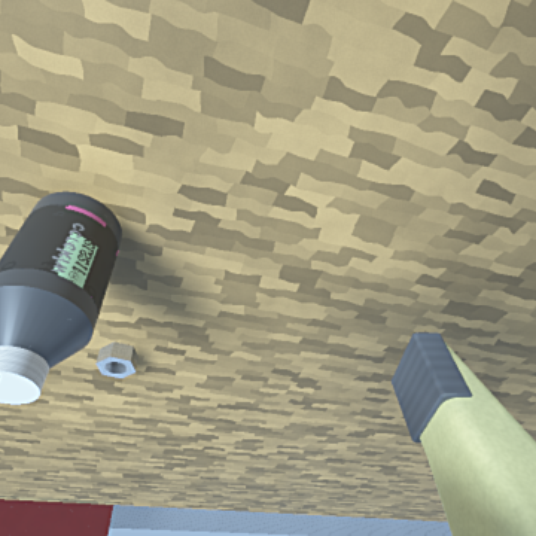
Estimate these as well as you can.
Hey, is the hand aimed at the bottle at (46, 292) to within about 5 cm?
no
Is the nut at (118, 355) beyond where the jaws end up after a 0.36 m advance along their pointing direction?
no
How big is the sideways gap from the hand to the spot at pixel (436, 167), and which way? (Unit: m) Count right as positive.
+0.137
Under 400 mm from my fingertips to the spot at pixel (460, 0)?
yes
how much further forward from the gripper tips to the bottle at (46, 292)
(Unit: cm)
7.5
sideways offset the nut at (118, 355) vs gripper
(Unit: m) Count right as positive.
-0.100
